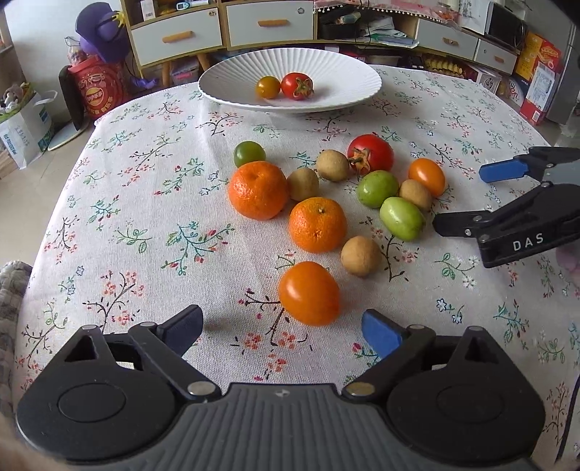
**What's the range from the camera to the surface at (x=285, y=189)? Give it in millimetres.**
about 177 millimetres

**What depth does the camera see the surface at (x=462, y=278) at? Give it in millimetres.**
about 160 millimetres

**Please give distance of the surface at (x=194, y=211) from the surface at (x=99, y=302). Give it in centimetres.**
about 10.1 centimetres

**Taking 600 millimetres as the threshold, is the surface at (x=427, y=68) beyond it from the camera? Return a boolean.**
true

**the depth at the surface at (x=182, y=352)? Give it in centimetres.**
about 11.3 centimetres

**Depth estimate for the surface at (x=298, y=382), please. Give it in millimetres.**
about 130 millimetres

